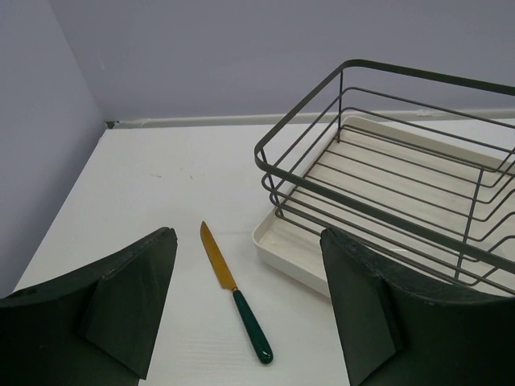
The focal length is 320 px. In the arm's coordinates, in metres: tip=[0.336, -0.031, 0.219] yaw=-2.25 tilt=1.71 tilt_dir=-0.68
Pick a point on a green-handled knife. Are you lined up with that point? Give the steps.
Green-handled knife: at (234, 293)
Where the gripper would land, going straight down: (263, 374)
Gap right in the image ~ -0.030 m
Gap up in the image ~ 0.079 m
Image right, in the arm's axes = (cos(yaw), sin(yaw)) = (cos(-2.25), sin(-2.25)) = (-0.628, -0.778)
Image up, in the arm's axes = (-sin(yaw), cos(yaw)) = (0.778, -0.628)
Move = gap right * image right + gap up * image up = -0.030 * (-0.628, -0.778) + 0.079 * (0.778, -0.628) = (0.080, -0.026) m
Target = tip + move = (0.336, -0.031) + (0.080, -0.026) = (0.416, -0.057) m
Distance to move = sqrt(0.080**2 + (-0.026)**2) = 0.084 m
Lined up (within 0.02 m)? 0.084 >= 0.02, so no
